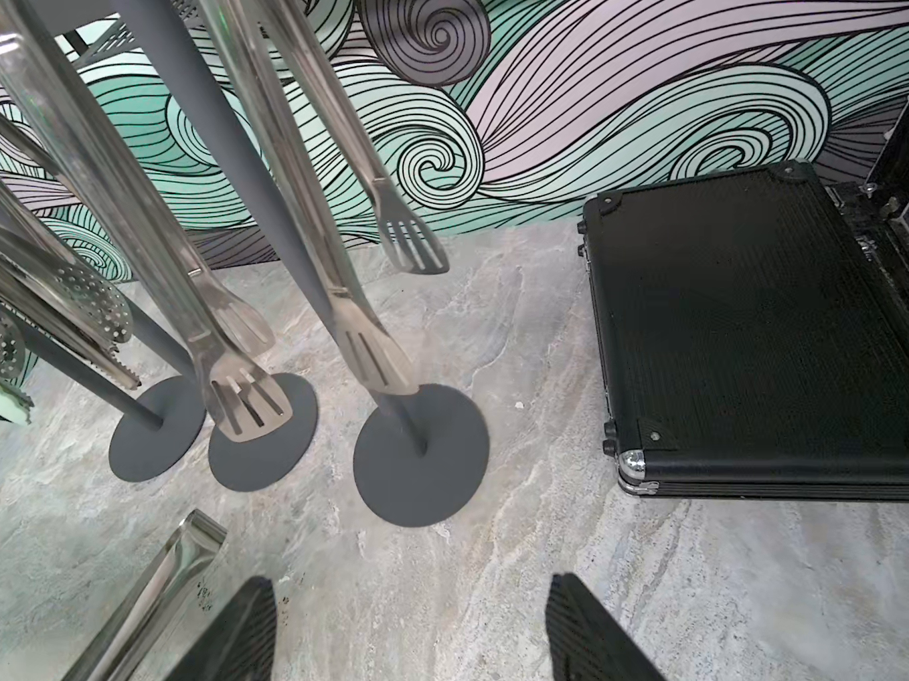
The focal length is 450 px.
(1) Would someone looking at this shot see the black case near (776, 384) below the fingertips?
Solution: No.
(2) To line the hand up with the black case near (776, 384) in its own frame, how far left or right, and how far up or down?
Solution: The in-plane displacement from the gripper axis to the black case near (776, 384) amounts to 27.9 centimeters to the right and 9.0 centimeters down.
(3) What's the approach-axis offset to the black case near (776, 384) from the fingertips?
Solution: The remaining forward travel before the fingers are even with the black case near (776, 384) is 23.1 centimeters.
